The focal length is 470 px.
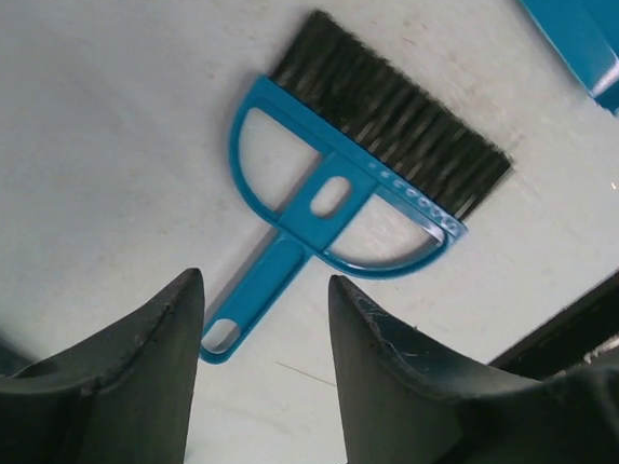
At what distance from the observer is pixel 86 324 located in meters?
0.22

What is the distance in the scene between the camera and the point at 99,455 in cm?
6.1

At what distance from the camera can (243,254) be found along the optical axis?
0.21m

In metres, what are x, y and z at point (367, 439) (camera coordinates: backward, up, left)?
(-0.090, -0.040, -0.011)

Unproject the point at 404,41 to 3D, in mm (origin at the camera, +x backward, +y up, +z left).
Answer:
(-184, 74, -36)

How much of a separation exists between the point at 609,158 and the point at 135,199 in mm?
202

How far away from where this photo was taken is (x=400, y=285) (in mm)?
220

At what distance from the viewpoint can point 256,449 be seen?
253mm

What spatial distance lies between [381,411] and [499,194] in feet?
0.49

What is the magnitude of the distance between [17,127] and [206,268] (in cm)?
10.3

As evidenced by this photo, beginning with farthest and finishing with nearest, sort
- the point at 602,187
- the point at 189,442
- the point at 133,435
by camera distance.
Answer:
1. the point at 189,442
2. the point at 602,187
3. the point at 133,435

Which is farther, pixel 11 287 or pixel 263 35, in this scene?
pixel 11 287

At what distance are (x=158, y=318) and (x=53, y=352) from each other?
0.17 meters

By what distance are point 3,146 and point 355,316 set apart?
178 mm

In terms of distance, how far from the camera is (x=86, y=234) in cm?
20.7

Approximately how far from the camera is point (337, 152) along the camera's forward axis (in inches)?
7.60

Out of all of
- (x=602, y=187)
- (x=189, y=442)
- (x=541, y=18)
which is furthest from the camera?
(x=189, y=442)

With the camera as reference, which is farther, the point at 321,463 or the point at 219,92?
the point at 321,463

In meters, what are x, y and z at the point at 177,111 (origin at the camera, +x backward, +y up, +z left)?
(-0.189, 0.050, 0.055)

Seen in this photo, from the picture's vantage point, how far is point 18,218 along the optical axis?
7.99 inches

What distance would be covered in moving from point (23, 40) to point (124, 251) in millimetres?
98

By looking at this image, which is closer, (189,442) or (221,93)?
(221,93)

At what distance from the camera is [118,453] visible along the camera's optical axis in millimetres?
68
